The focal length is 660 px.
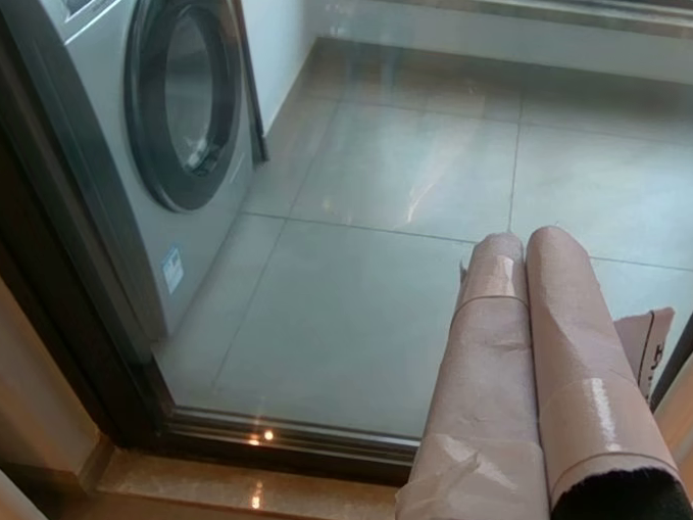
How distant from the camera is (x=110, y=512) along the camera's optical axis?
1107 mm

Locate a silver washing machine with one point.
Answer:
(152, 96)

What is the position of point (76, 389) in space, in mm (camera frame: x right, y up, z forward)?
(-403, -200, 1085)

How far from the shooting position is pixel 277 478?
1090mm

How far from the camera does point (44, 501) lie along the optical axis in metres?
1.136

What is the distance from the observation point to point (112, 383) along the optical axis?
3.475 feet

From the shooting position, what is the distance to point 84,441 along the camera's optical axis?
3.677ft

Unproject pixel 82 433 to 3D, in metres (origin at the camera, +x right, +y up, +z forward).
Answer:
(-0.407, -0.275, 1.115)

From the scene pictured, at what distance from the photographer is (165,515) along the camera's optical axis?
108.8 cm

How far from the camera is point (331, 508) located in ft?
3.387

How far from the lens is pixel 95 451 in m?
1.139
